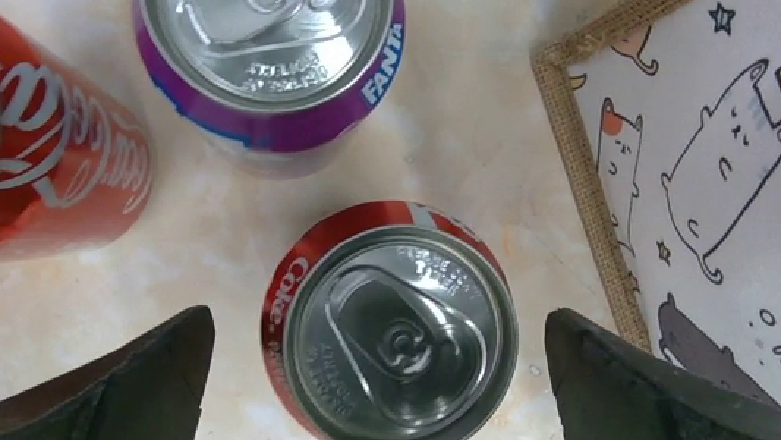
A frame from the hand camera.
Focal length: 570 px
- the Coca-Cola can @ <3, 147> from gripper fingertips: 3.7 in.
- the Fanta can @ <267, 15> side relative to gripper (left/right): Left.
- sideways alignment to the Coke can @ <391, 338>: Right by 0.1 in.
